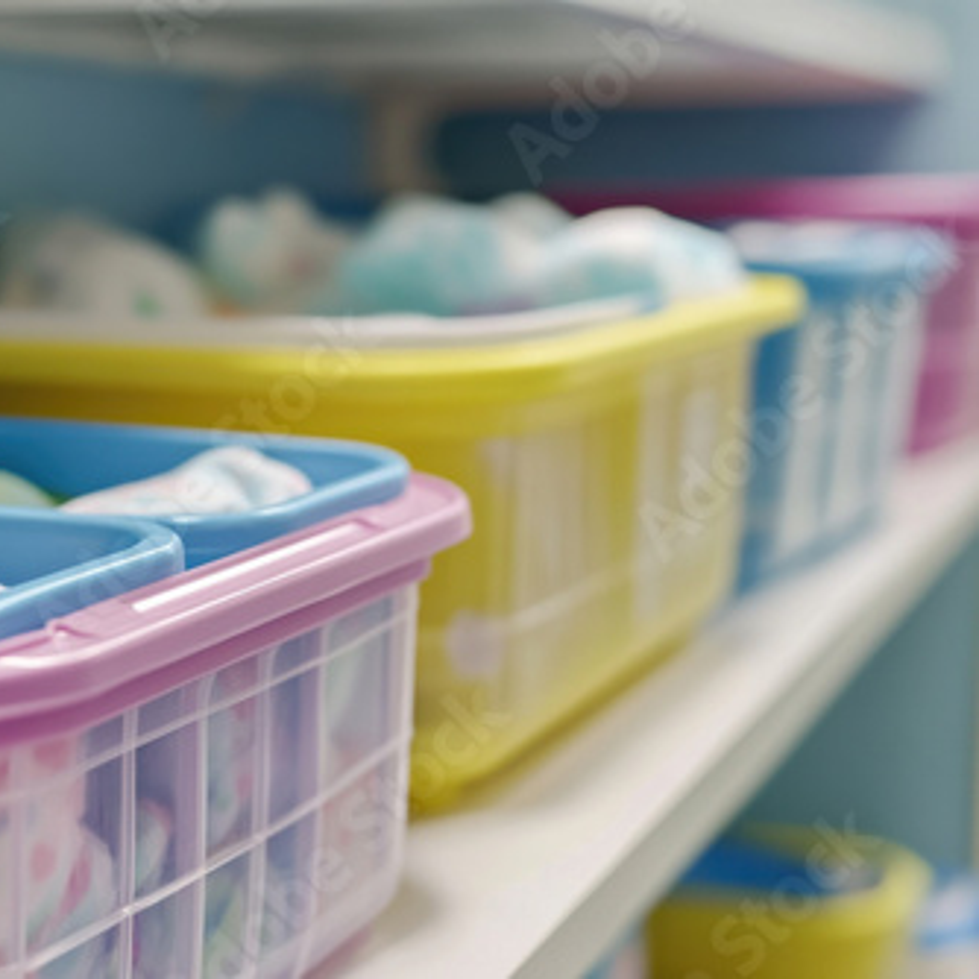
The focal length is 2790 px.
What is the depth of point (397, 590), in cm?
68.2
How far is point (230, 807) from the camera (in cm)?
62.8
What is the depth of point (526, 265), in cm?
89.6
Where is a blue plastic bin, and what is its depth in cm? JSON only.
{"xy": [101, 470], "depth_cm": 75.1}
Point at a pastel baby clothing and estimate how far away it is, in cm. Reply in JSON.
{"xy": [203, 488], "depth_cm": 68.2}
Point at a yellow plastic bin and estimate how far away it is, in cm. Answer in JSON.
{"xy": [438, 394], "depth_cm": 75.7}
